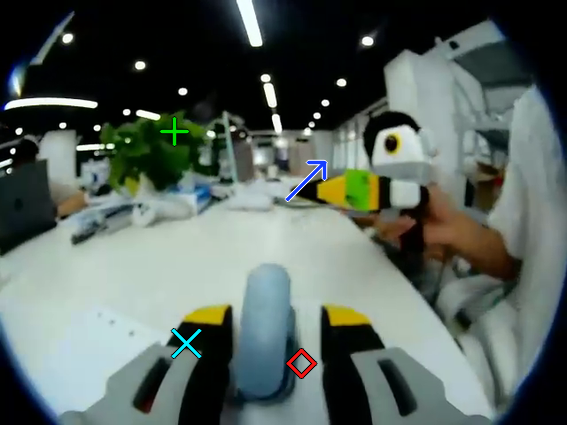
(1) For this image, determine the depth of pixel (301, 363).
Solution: 89 mm
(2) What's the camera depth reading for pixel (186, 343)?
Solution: 62 mm
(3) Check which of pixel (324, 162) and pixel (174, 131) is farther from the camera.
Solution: pixel (324, 162)
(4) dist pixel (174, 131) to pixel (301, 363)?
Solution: 492 mm
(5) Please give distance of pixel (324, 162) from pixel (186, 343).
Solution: 6313 mm
